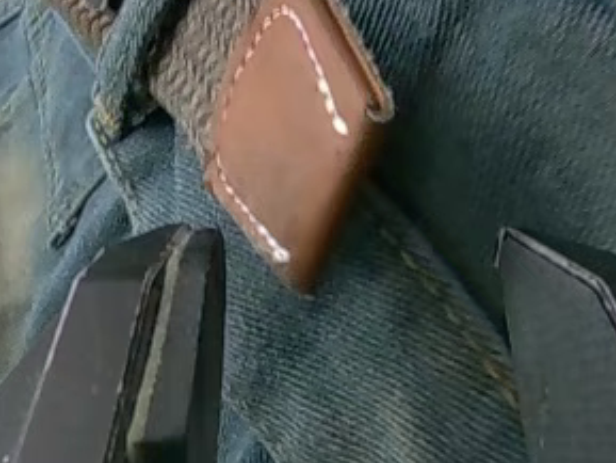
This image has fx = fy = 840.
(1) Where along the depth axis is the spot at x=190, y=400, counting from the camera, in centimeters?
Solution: 6.4 cm
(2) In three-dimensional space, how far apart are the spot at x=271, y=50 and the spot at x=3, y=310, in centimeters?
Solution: 16.6 cm
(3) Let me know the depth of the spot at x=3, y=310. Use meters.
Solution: 0.240 m
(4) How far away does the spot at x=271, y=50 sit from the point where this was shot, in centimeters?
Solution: 10.3 cm
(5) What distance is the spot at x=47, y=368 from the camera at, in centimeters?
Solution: 6.5 cm
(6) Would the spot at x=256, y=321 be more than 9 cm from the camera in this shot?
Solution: Yes
